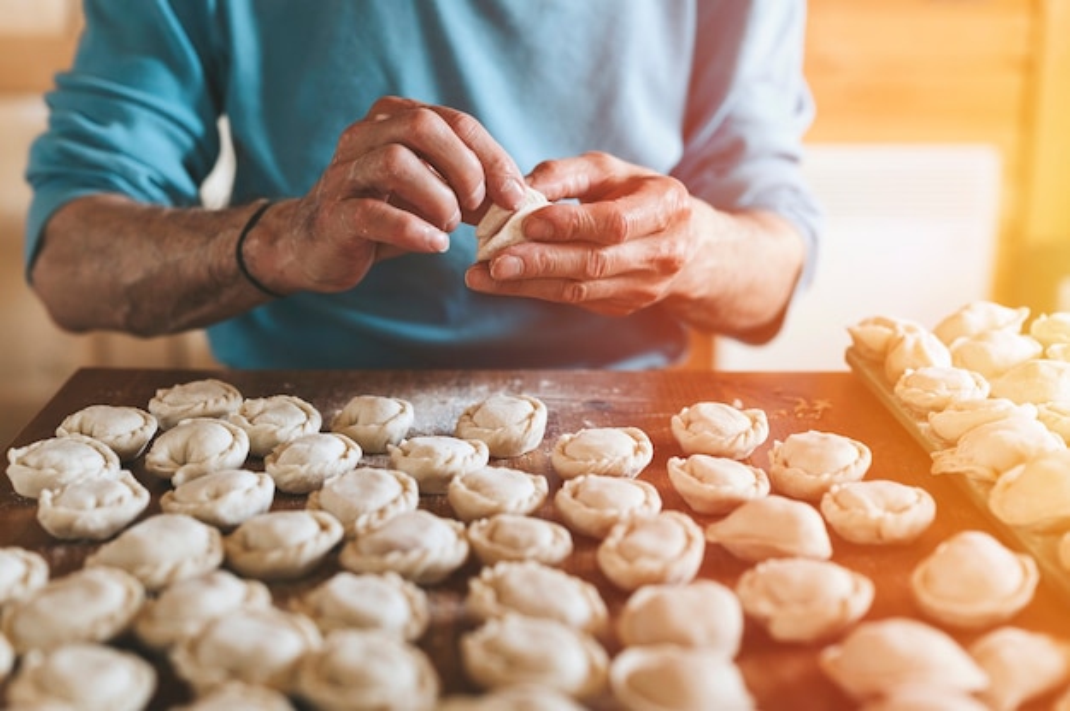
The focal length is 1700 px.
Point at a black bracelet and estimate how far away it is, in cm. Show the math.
Location: (241, 257)
Endpoints: (250, 216), (258, 289)
Apparent span = √((258 - 250)² + (289 - 216)²) = 73 px
True span ≈ 5.3 cm
Depth = focal length × true span / apparent span = 1700 × 5.3 / 73 = 123.4 cm
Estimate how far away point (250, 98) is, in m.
1.335
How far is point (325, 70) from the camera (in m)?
1.320
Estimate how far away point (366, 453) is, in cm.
109.2
